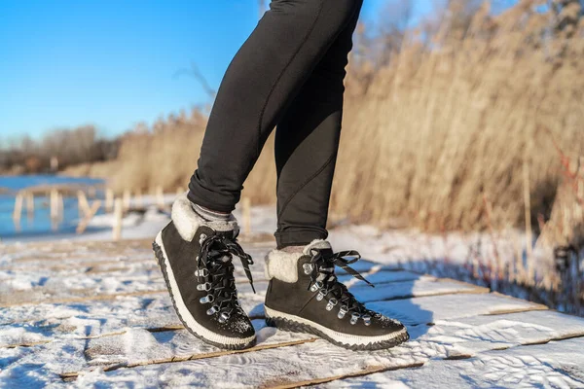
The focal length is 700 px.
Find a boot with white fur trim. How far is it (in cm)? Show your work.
Location: (204, 275)
Endpoints: (179, 197), (230, 347)
Apparent size = sqrt((230 - 179)**2 + (347 - 197)**2) = 158 px
Actual size ~ 27.6 cm
Distance from the camera = focal length * actual size / apparent size = 700 * 27.6 / 158 = 122.3 cm
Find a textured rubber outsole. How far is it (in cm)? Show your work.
Location: (320, 334)
Endpoints: (266, 322), (406, 340)
Apparent size = sqrt((406 - 266)**2 + (340 - 322)**2) = 141 px
Actual size ~ 25.9 cm
Distance from the camera = focal length * actual size / apparent size = 700 * 25.9 / 141 = 128.6 cm
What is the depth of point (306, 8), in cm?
114.4
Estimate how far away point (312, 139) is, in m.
1.31
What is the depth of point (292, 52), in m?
1.15
